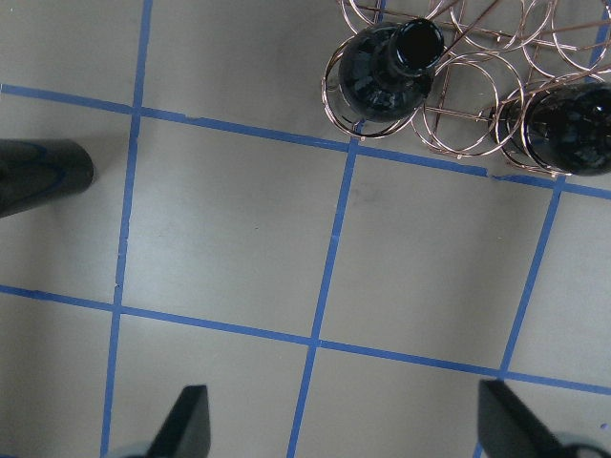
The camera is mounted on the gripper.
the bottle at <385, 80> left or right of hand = Right
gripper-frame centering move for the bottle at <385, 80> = 4.0 cm right / 14.6 cm up
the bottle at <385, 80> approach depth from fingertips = 15.3 cm
